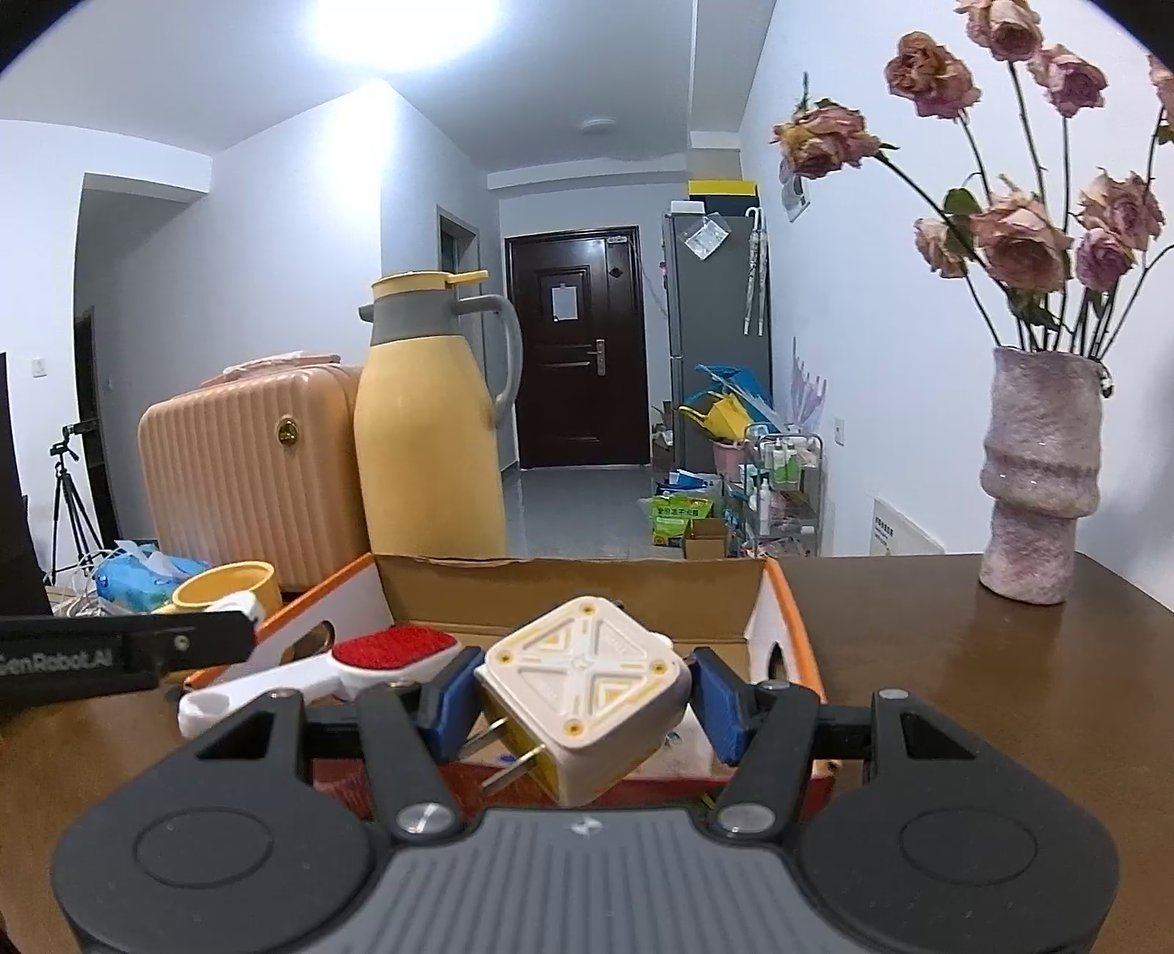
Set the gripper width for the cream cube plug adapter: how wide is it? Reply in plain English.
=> Side to side, the width of the cream cube plug adapter is about 0.05 metres.
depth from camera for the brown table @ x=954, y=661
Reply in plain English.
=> In camera coordinates, the brown table has a depth of 0.34 metres.
